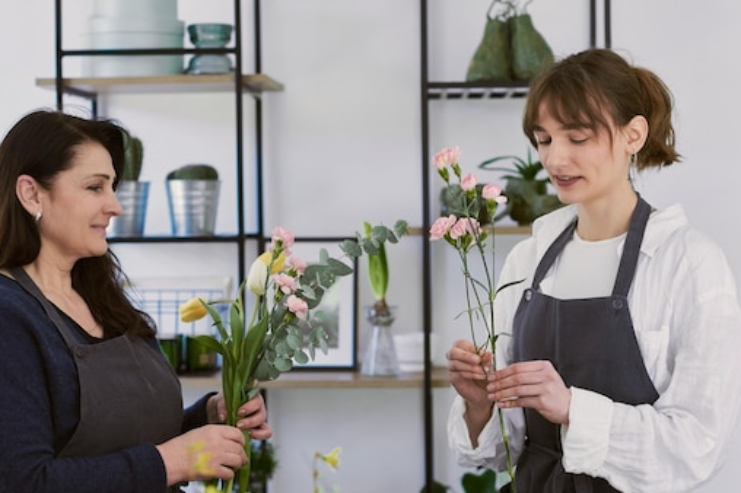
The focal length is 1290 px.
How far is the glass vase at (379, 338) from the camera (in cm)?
415.2
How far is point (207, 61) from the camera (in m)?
4.062
